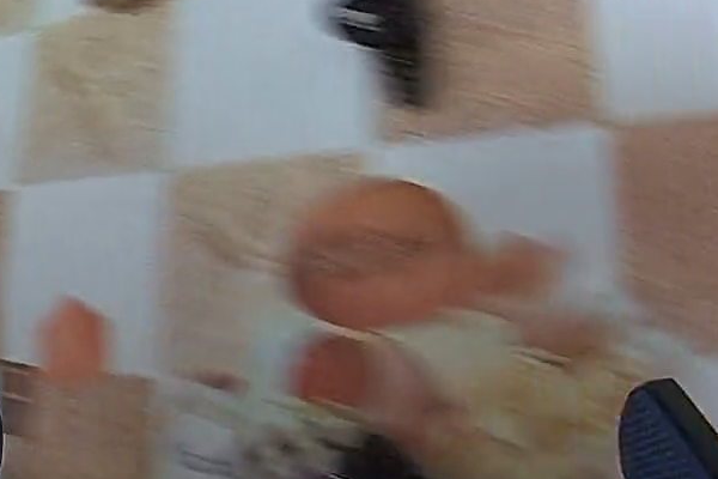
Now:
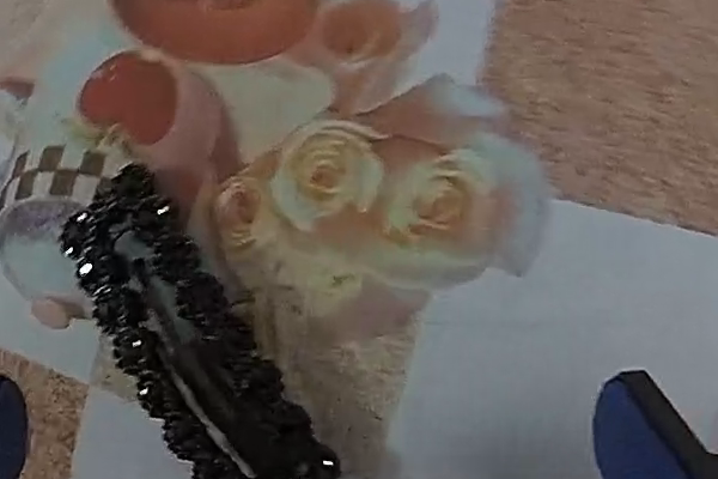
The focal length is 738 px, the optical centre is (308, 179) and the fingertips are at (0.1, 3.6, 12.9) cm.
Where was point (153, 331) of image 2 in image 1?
out of view
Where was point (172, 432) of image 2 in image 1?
out of view
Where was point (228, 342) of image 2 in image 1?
out of view
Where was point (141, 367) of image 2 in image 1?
out of view
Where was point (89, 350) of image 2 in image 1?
out of view
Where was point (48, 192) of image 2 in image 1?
[287, 467]
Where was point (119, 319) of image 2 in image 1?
out of view
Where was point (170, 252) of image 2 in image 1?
out of view
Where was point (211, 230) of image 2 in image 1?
[440, 463]
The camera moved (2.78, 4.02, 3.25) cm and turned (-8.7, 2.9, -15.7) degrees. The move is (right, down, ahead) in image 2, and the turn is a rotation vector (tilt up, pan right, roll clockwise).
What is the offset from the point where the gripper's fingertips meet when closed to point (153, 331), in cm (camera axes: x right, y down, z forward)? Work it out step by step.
In image 1: out of view, so can't triangulate
Depth by eye ≈ 14.6 cm
Right of the camera ≈ -3.2 cm
Down from the camera ≈ 3.1 cm
Offset = (right, down, depth) − fingertips = (-3.2, 3.1, 14.6) − (0.1, 3.6, 12.9) = (-3.3, -0.5, 1.7) cm
Between the fingers? no
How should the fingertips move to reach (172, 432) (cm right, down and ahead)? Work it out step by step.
In image 1: out of view, so can't triangulate
Depth by eye ≈ 14.1 cm
Right of the camera ≈ -2.7 cm
Down from the camera ≈ 5.1 cm
Offset = (right, down, depth) − fingertips = (-2.7, 5.1, 14.1) − (0.1, 3.6, 12.9) = (-2.8, 1.5, 1.2) cm
Between the fingers? maybe
